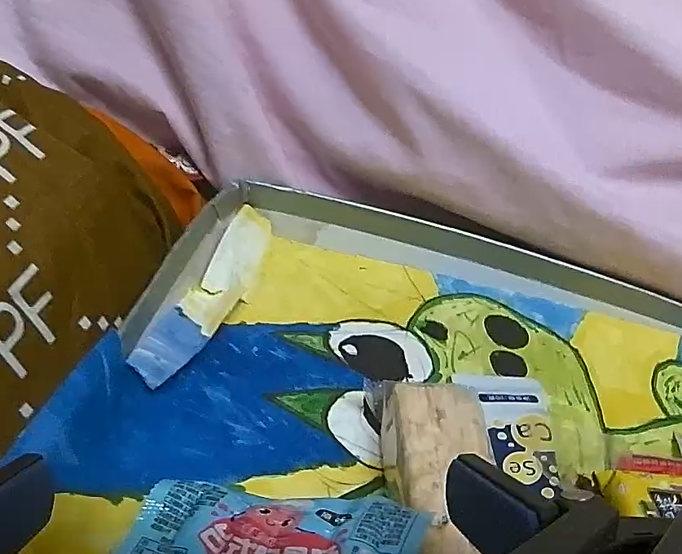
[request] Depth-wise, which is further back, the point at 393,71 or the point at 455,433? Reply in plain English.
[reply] The point at 393,71, it's more distant.
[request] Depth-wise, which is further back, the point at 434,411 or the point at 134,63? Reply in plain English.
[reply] The point at 134,63, it's more distant.
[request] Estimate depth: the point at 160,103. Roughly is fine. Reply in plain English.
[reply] It's about 307 mm away.
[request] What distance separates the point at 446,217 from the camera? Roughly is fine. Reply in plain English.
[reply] Around 328 mm.
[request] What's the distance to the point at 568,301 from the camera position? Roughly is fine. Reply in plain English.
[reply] About 329 mm from the camera.
